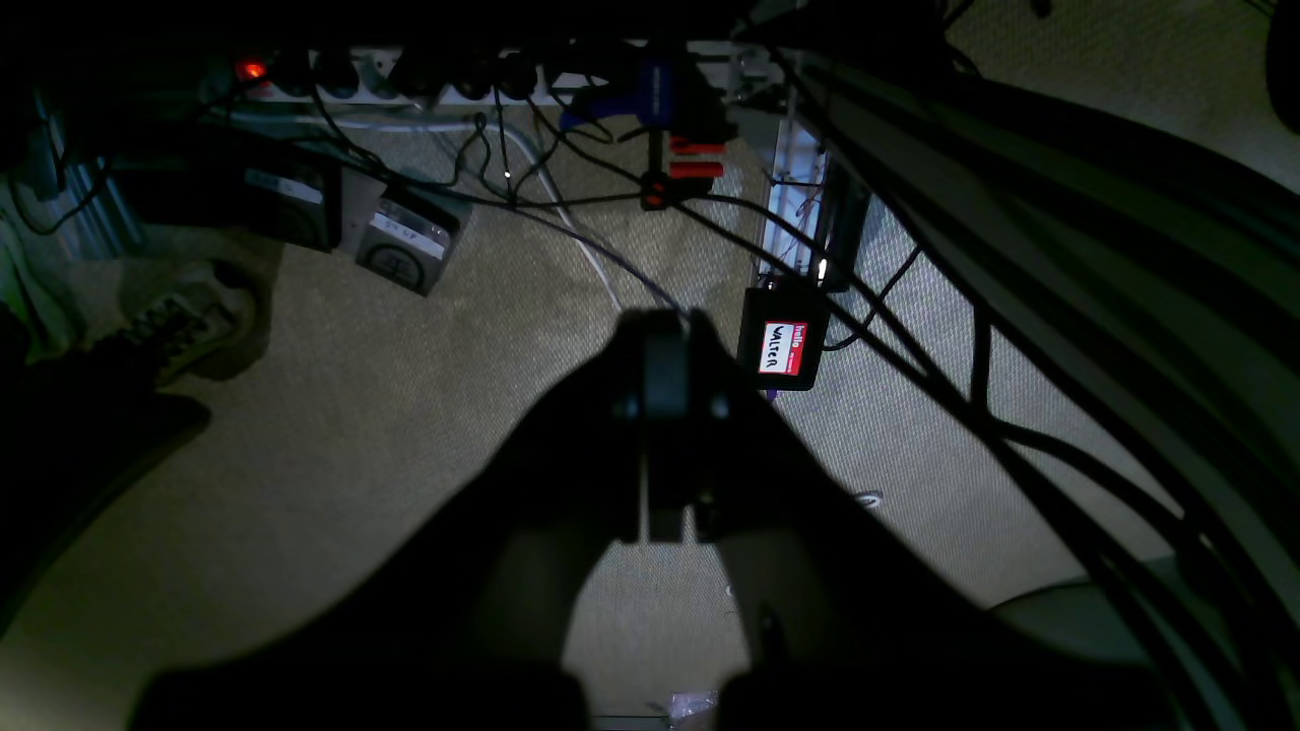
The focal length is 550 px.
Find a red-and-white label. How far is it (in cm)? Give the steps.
Position in the image: (781, 349)
Opposite edges: (779, 374), (787, 320)
Apparent span = sqrt((787 - 779)^2 + (374 - 320)^2) = 55 px
Real span ≈ 6.8 cm
Depth = focal length * real span / apparent span = 550 * 6.8 / 55 = 68.0 cm
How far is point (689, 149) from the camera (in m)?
0.527
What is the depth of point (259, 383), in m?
0.813
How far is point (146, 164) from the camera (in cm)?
59.6
